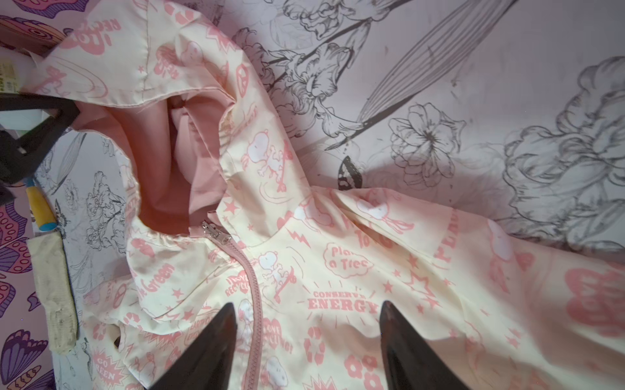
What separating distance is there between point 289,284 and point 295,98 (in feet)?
0.592

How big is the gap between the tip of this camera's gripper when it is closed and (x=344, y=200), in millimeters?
102

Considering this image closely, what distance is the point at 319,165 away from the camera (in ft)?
0.729

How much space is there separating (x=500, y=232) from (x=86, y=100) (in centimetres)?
35.4

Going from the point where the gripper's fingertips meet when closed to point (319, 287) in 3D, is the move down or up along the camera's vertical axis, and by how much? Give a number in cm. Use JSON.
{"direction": "down", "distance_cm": 3.8}

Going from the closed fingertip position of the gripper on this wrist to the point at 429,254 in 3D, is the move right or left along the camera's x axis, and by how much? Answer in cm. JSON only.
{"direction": "right", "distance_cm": 8.0}

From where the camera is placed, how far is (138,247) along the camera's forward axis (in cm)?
21.7

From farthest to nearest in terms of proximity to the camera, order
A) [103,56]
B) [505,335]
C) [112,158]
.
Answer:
[112,158] → [103,56] → [505,335]

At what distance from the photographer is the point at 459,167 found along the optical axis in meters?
0.175

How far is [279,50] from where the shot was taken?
0.229m

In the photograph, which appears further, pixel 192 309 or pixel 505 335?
pixel 192 309

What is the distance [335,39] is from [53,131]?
0.935 ft

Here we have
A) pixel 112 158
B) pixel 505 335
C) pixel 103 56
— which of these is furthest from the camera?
pixel 112 158

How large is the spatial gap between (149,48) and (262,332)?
29.9 cm

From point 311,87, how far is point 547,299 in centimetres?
24.2

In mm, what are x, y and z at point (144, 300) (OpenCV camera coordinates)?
(-168, 105, 226)

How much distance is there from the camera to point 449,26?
171 millimetres

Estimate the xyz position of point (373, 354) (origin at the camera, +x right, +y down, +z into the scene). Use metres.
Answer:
(0.056, 0.130, 0.187)

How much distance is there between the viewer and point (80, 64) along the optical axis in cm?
20.3

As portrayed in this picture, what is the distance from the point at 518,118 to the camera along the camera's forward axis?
0.159m

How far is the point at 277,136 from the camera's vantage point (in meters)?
0.207

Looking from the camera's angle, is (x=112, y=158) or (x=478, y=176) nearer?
(x=478, y=176)

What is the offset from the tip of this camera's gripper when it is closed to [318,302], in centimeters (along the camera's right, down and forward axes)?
(1.1, 5.3, 12.5)

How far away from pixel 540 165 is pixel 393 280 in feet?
0.430

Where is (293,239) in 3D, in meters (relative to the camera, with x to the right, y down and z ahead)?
(-0.014, 0.043, 0.212)

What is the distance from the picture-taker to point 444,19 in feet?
0.562

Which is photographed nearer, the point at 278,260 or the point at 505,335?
the point at 505,335
